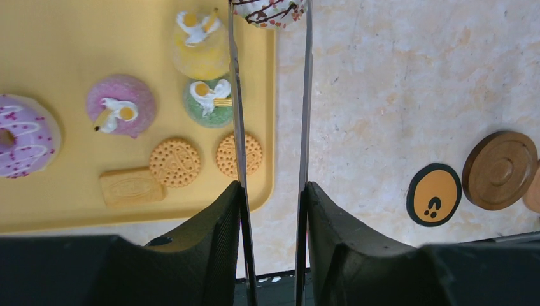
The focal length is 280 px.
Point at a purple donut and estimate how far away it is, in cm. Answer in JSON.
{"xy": [28, 125], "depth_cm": 22.0}
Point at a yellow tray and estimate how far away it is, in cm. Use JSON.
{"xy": [74, 41], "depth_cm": 23.8}
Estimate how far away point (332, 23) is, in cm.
28.2
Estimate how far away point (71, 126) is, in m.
0.253
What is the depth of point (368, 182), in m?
0.337
